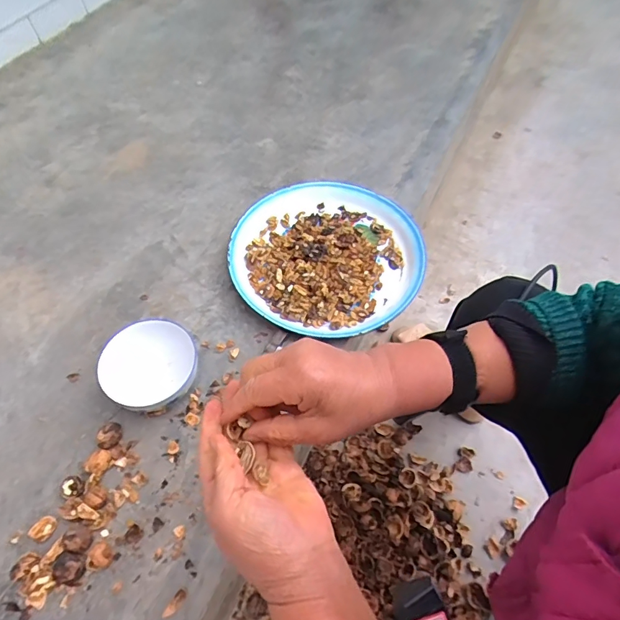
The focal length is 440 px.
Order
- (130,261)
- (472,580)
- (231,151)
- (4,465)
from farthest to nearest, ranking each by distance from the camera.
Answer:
1. (231,151)
2. (130,261)
3. (472,580)
4. (4,465)

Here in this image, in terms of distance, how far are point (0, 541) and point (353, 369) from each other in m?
0.57

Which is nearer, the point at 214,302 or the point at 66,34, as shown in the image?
the point at 214,302

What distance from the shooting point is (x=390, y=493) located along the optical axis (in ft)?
2.50

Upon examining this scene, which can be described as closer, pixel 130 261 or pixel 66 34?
pixel 130 261

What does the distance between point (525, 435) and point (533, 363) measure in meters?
0.16

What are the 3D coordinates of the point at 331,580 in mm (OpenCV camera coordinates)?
(14, 174, 282)

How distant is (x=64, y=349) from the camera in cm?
73.8

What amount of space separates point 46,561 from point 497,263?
1066 mm

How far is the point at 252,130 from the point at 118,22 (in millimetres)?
818

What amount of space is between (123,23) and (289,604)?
1734 millimetres

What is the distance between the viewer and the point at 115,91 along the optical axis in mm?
1207

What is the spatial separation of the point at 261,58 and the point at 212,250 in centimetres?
74.1

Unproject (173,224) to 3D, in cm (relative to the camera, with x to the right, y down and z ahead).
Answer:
(-27.4, -17.2, 88.0)

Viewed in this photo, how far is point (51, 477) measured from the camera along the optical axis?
624mm

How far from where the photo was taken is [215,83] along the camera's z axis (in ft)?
3.80

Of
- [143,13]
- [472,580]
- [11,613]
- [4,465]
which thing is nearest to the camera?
[11,613]

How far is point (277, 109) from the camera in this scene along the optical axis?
109.6 centimetres

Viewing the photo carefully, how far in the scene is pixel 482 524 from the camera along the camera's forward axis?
77.4cm

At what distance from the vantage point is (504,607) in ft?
1.12

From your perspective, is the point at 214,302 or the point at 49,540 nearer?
the point at 49,540

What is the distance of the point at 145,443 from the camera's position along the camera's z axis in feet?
2.13

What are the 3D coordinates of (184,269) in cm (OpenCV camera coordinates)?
(-23.6, -7.5, 82.1)
